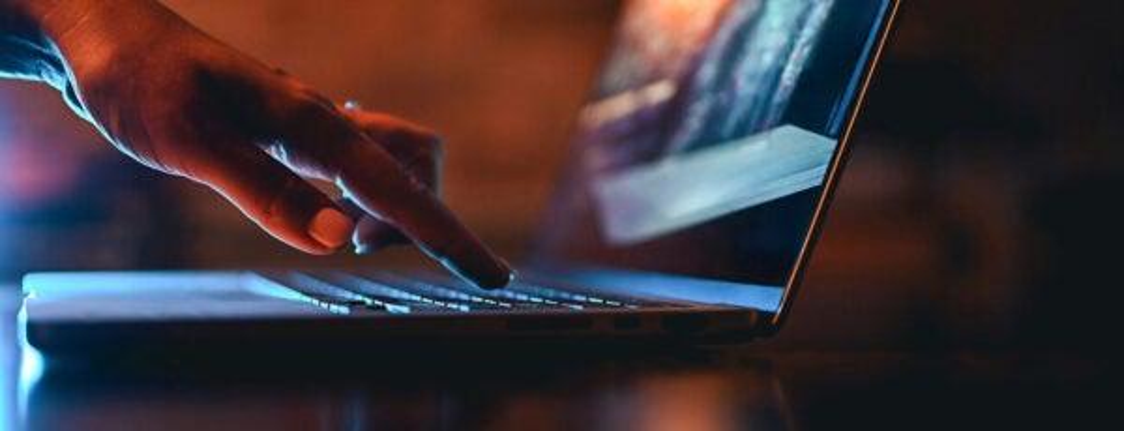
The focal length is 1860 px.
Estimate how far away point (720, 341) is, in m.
0.522
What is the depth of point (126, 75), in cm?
53.7
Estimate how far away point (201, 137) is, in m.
0.527
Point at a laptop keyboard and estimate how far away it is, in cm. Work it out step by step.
Position in the image: (437, 293)
Edges: (257, 274), (673, 304)
Apparent span = sqrt((673 - 257)**2 + (304 - 274)**2) = 417 px
True span ~ 13.5 cm
Depth = focal length * true span / apparent span = 1860 * 13.5 / 417 = 60.2 cm
